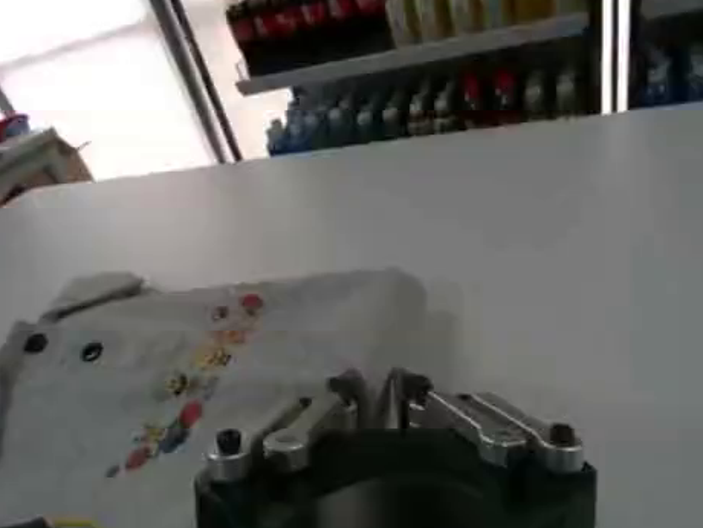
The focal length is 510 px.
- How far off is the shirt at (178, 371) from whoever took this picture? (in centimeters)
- 27.2 cm
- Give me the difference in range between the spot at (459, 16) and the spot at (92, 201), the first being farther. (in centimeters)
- 47.0 cm
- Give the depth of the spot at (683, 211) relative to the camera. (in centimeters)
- 31.4 cm
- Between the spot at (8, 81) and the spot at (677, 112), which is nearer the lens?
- the spot at (677, 112)
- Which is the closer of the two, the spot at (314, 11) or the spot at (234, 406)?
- the spot at (234, 406)
